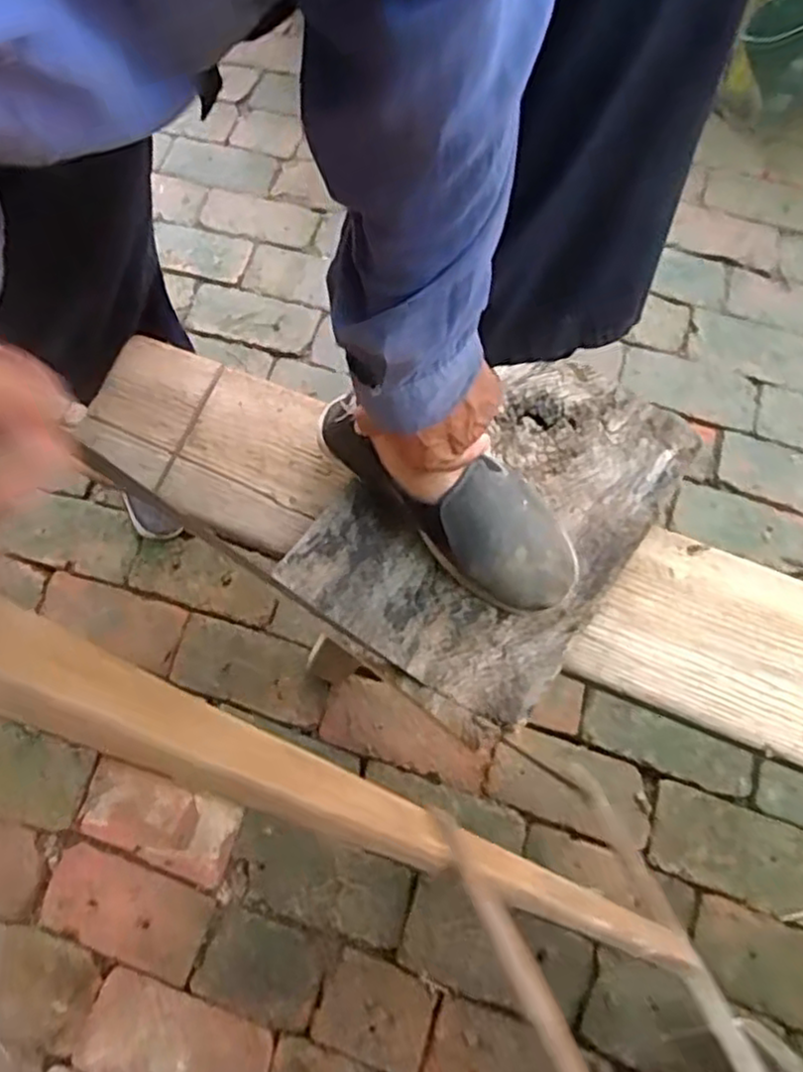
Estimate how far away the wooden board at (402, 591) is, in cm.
64.2
